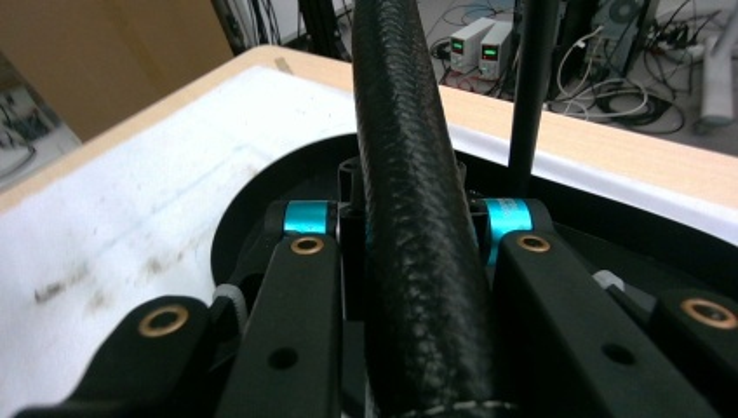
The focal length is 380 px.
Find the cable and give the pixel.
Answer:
(409, 175)

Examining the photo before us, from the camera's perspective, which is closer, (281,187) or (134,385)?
(134,385)

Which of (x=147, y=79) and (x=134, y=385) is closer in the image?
(x=134, y=385)

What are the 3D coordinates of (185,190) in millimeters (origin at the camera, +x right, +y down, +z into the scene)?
(-150, -15, 308)

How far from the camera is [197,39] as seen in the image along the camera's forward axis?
4.739 ft

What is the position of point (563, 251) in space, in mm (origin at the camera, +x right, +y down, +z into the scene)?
(38, 8, 73)

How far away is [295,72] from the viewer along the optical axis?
45.6 cm

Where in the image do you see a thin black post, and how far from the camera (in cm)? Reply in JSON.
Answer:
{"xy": [530, 96], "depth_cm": 15.7}

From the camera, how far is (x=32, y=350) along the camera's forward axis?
22.4 cm

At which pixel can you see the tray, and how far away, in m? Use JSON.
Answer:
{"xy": [253, 216], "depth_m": 0.256}

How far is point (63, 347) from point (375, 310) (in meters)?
0.245

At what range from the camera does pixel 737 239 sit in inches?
7.79

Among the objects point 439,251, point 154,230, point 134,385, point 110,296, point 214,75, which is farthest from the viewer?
point 214,75

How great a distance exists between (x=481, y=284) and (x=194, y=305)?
51mm

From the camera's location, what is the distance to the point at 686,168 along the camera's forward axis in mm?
255

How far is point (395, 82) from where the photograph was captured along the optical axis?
0.334 ft

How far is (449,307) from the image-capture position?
6.5cm

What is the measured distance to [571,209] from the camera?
0.202 meters

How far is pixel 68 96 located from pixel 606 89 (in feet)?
6.254

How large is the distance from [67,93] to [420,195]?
5.411 feet
